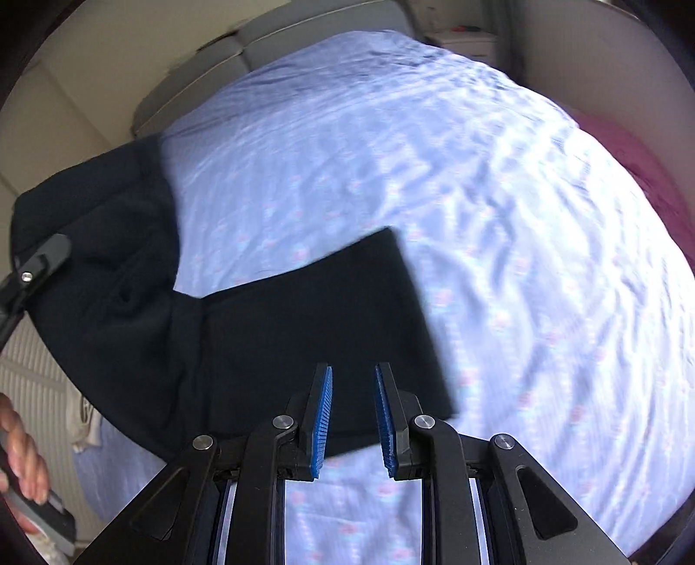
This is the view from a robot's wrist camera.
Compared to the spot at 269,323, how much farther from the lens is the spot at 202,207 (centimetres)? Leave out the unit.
20.8
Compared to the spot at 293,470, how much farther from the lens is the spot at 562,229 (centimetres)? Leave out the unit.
19.7
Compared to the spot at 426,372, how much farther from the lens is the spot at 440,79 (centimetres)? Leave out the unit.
26.0
